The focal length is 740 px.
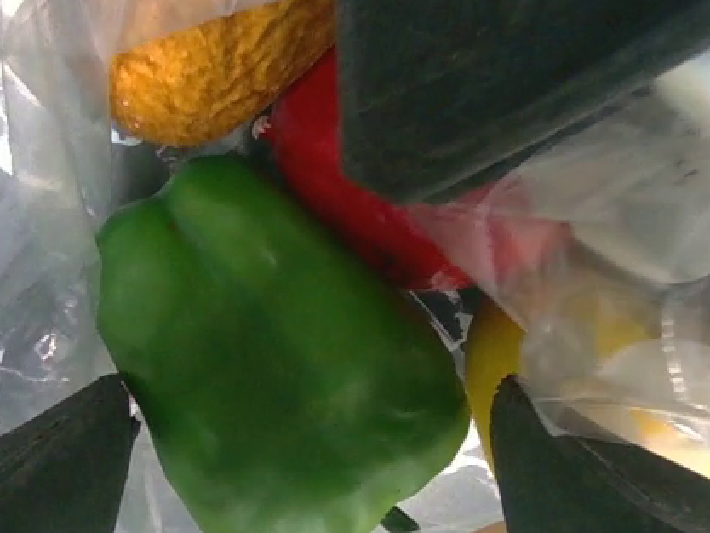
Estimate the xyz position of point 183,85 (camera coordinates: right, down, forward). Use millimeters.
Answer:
(-27, -29, 117)

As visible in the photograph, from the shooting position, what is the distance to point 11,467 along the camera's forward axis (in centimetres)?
9.2

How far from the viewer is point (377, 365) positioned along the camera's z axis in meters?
0.14

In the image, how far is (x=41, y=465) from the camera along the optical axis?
9.7cm

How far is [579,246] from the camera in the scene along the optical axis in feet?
0.35

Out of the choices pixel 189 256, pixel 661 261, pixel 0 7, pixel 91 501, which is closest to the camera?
pixel 661 261

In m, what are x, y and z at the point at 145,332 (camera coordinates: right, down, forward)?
(-0.039, 0.012, 0.137)

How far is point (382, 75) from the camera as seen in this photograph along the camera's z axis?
0.295 ft

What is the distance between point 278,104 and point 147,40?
3.4 cm

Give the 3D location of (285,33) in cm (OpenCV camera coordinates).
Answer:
(-1.1, -3.7, 11.8)

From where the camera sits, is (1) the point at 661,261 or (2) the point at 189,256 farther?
(2) the point at 189,256

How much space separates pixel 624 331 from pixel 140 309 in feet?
0.28

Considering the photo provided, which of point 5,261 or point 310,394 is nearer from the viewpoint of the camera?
point 310,394

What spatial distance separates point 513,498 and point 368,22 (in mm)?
86

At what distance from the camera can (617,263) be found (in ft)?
0.33

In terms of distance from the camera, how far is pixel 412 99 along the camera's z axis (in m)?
0.09

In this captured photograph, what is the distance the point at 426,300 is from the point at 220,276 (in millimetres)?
53

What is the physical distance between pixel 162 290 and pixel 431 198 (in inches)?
2.40

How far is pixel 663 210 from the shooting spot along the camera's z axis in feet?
0.30

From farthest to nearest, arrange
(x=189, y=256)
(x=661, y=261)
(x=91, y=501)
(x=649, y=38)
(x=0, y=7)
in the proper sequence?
(x=0, y=7), (x=189, y=256), (x=91, y=501), (x=661, y=261), (x=649, y=38)

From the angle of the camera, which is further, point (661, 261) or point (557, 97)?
point (661, 261)

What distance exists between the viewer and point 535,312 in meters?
0.12
